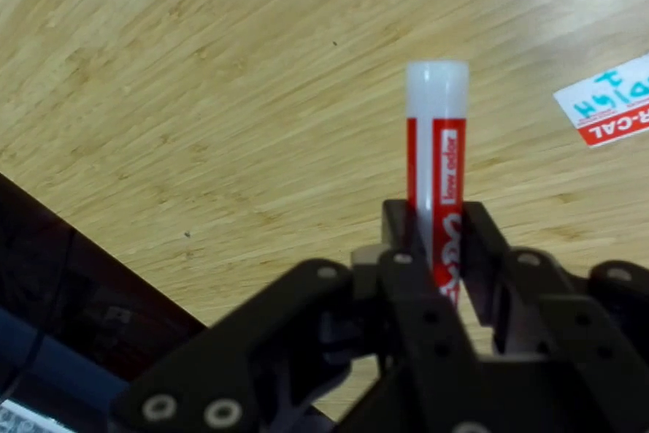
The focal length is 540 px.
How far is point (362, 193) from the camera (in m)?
0.334
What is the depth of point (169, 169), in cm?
37.6
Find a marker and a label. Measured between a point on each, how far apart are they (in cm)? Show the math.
Marker: at (436, 77), depth ≈ 15.2 cm
Label: at (644, 94), depth ≈ 23.0 cm
Difference in the image plane ≈ 10.3 cm
Depth difference = 23.0 - 15.2 = 7.8 cm
Distance = √(difference in the image plane² + depth difference²) = √(10.3² + 7.8²) = 12.9 cm
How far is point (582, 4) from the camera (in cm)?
20.7
